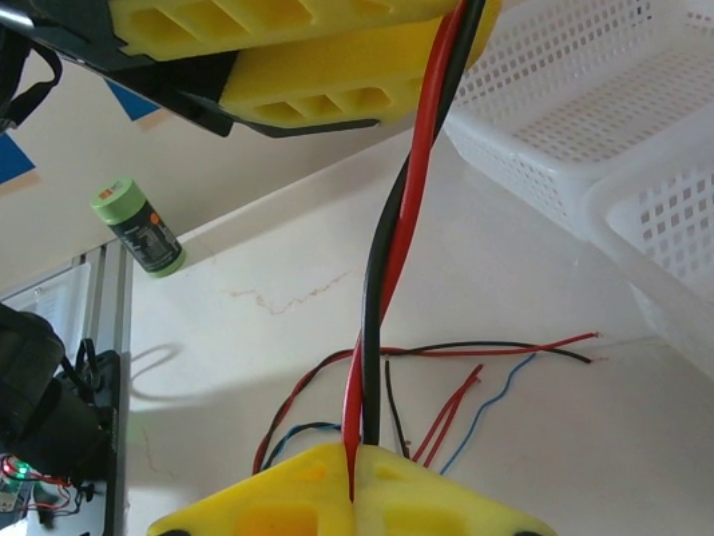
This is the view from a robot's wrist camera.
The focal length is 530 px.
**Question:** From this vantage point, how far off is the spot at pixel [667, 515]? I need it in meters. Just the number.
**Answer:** 0.278

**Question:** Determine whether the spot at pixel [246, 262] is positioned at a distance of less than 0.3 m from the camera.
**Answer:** No

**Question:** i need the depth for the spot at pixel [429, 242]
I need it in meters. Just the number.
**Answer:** 0.489

